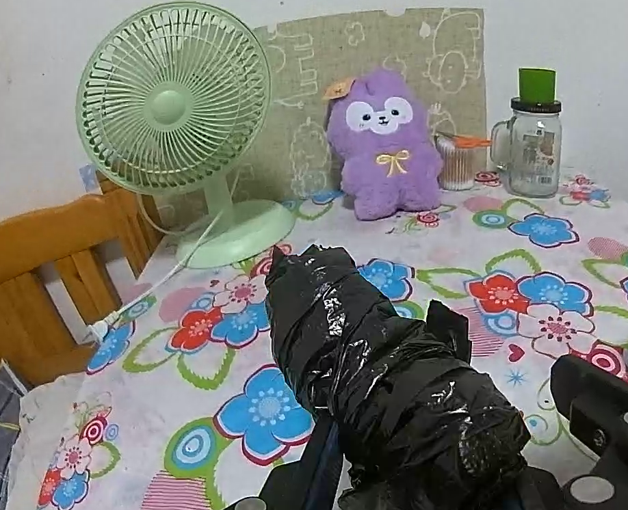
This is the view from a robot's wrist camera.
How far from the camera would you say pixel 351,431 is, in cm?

9.9 centimeters

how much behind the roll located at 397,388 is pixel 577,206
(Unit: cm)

40.1 centimeters

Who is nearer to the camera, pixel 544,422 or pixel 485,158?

pixel 544,422

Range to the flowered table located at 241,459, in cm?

26.3 centimeters

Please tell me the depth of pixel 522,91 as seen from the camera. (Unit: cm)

49.1 centimeters

